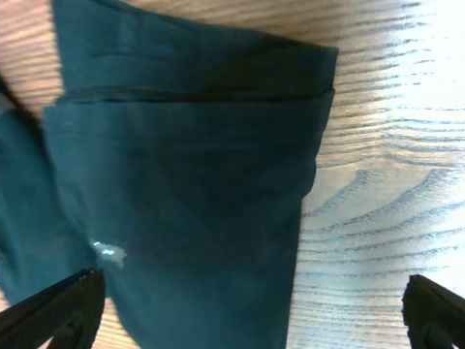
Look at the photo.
Question: Is the gripper's aim off the dark cloth located at (185, 122) by no more than 3 cm? Yes or no?
Answer: No.

Question: What's the approach distance from the fingertips to the dark cloth located at (185, 122)?
Answer: 8.4 cm.

